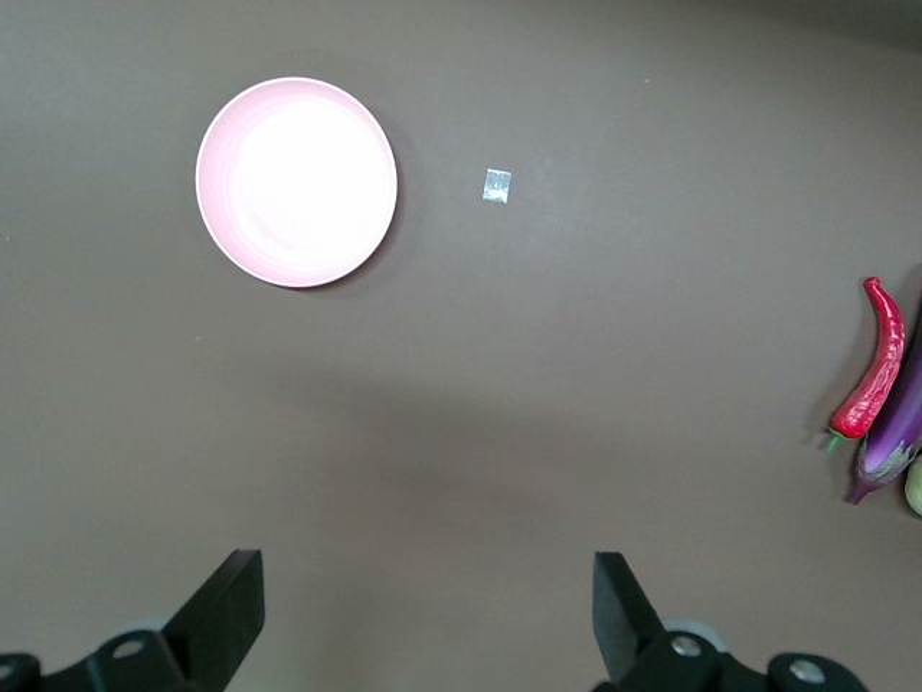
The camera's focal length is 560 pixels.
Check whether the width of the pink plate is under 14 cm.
No.
